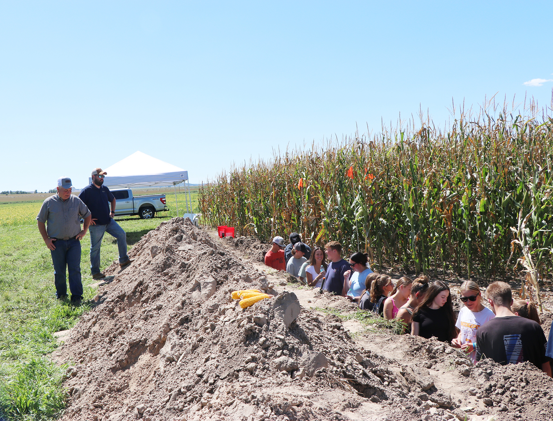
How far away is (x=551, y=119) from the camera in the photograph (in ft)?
18.4

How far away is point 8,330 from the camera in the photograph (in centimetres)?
462

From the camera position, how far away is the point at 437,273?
6277 mm

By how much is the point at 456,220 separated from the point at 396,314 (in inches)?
95.4

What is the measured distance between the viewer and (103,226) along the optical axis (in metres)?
6.94

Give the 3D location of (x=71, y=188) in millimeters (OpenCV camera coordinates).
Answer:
(-3040, -323, 5652)

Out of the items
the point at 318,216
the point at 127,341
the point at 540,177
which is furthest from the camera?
the point at 318,216

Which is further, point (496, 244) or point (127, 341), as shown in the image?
point (496, 244)

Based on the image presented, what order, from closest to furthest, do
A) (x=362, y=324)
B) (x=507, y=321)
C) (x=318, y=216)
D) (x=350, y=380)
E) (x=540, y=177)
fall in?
(x=350, y=380), (x=507, y=321), (x=362, y=324), (x=540, y=177), (x=318, y=216)

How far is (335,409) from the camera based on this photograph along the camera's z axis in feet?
6.82

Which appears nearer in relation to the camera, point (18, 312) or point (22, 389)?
point (22, 389)

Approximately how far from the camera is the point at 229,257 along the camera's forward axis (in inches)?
191

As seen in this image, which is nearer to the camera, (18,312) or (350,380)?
(350,380)

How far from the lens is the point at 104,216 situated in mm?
6867

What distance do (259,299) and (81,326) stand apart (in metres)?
2.87

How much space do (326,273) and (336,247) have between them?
0.63 m

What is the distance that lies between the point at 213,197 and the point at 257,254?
669cm

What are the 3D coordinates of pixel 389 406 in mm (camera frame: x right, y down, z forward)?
(672, 1167, 2266)

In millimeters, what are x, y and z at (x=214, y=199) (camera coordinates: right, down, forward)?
(-2572, -449, 15797)

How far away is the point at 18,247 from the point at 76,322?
9.32m

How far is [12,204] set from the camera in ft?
252

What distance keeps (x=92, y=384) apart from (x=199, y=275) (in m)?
1.38

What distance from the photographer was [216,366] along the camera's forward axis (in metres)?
2.49
